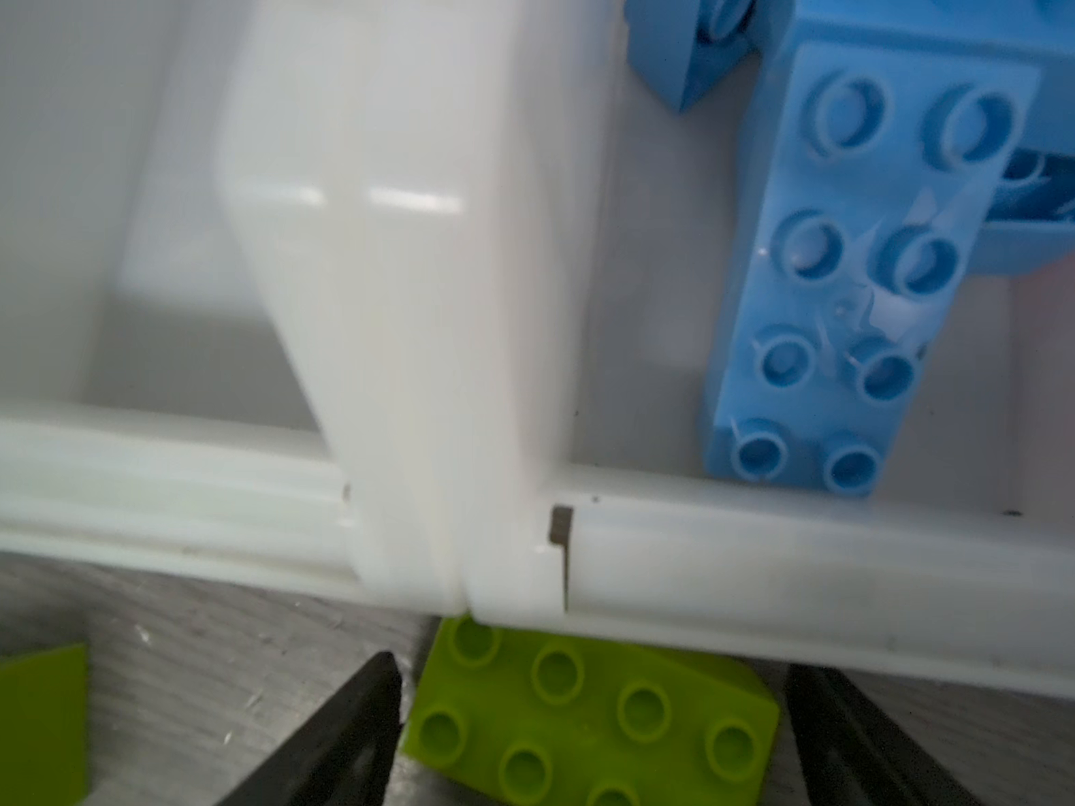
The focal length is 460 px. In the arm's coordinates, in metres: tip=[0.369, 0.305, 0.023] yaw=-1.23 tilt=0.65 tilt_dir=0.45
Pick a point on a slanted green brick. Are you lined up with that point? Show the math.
Slanted green brick: at (588, 729)
Going straight down, the gripper lands at: (594, 672)
Offset right in the image ≈ 0.000 m
Offset up in the image ≈ -0.005 m
Image right, in the arm's axes = (cos(yaw), sin(yaw)) = (cos(-1.23), sin(-1.23)) = (0.334, -0.942)
Image up, in the arm's axes = (-sin(yaw), cos(yaw)) = (0.942, 0.334)
Move = offset right · image right + offset up · image up = 0.000 · (0.334, -0.942) + (-0.005) · (0.942, 0.334) = (-0.005, -0.002) m
Target = tip + move = (0.369, 0.305) + (-0.005, -0.002) = (0.364, 0.303) m
Distance to move = √((-0.005)² + (-0.002)²) = 0.005 m
Lined up (within 0.02 m)? 0.005 < 0.02, so yes
